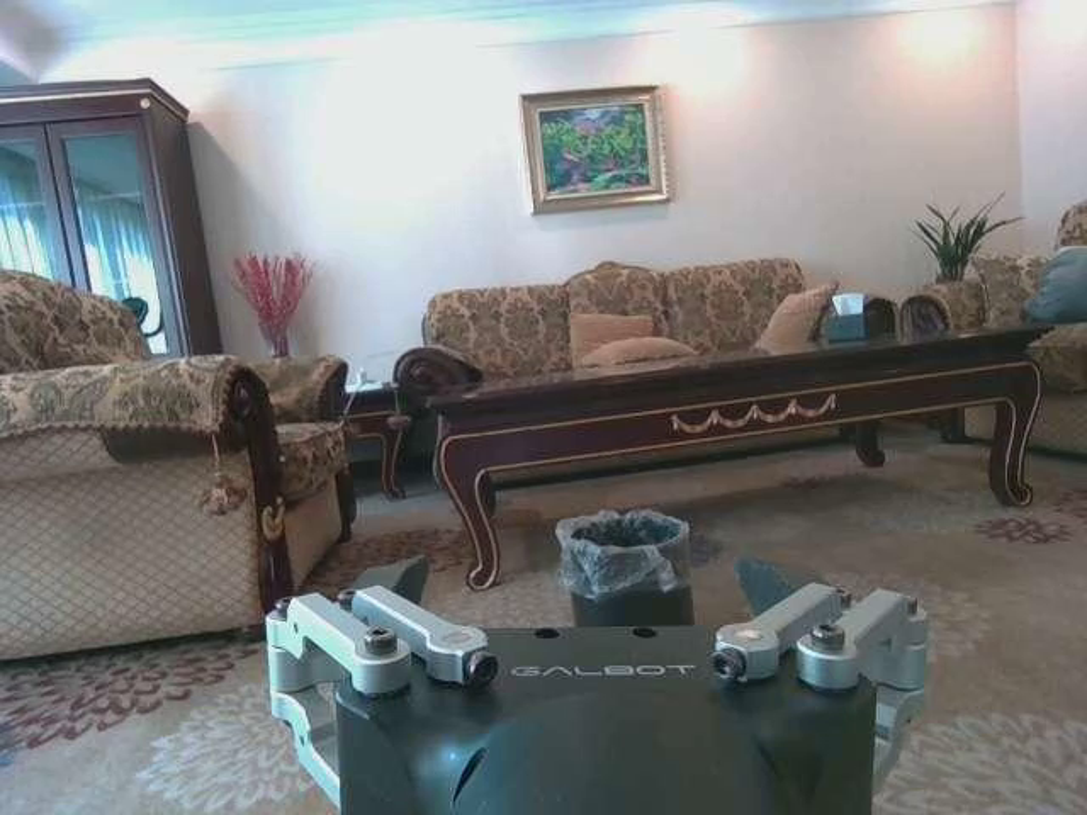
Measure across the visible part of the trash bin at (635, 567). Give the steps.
Real span ≈ 21.7 cm
Endpoints: (559, 572), (688, 565)
Apparent span = √((688 − 559)² + (572 − 565)²) = 129 px
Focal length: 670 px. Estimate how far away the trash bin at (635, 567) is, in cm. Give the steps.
Depth = focal length × real span / apparent span = 670 × 21.7 / 129 = 112.7 cm
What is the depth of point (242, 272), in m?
3.466
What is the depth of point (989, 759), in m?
0.873
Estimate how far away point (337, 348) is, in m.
3.692
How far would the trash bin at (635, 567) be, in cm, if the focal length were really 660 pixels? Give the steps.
Depth = focal length × real span / apparent span = 660 × 21.7 / 129 = 111.0 cm
